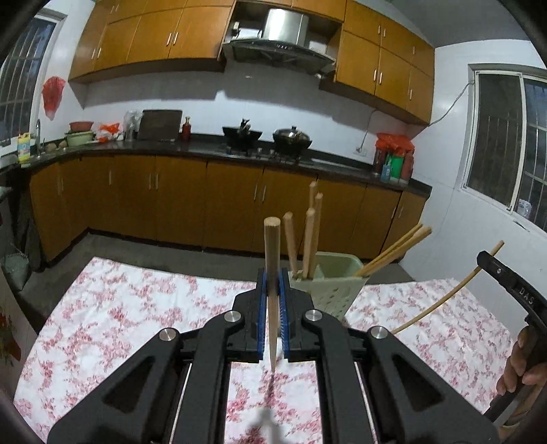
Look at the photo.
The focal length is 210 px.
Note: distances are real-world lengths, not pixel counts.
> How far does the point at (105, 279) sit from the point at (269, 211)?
125 centimeters
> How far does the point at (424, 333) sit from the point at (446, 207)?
163 centimeters
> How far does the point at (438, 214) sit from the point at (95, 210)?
304 centimeters
